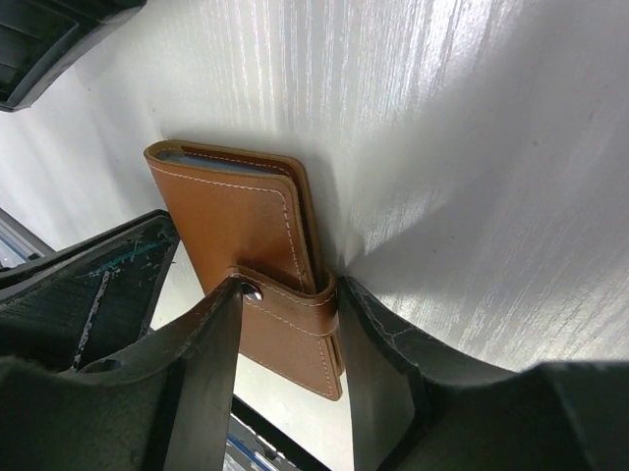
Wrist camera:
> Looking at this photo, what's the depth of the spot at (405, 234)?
Around 4.8 in.
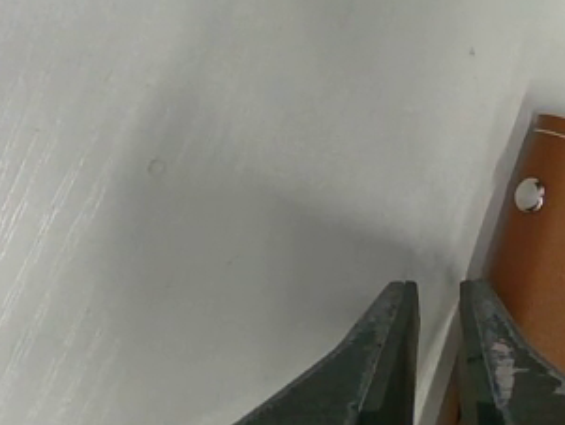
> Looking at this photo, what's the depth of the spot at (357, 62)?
Around 5.6 in.
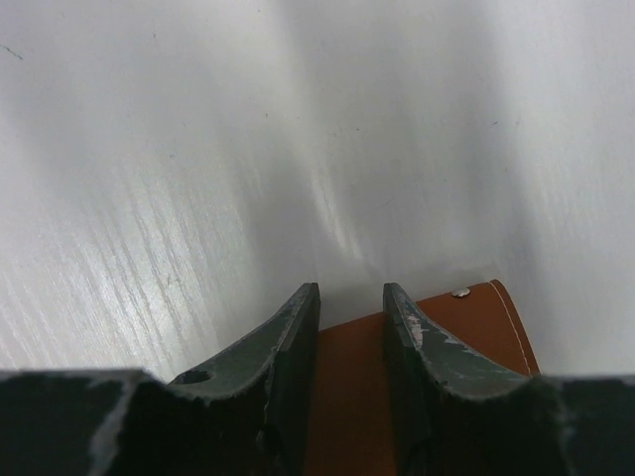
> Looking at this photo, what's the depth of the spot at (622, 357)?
Around 6.8 in.
